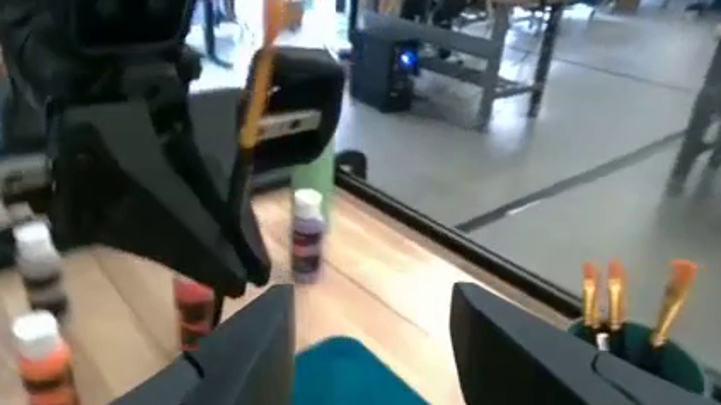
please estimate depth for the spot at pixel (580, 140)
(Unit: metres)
About 3.510 metres.

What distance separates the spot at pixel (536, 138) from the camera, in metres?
About 3.498 metres.

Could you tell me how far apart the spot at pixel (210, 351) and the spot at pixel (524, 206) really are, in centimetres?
About 271.2 centimetres.

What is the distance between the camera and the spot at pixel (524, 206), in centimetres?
About 266.9 centimetres.

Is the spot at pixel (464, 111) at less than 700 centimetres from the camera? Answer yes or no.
Yes.

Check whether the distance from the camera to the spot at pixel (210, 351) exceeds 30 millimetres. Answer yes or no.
Yes.

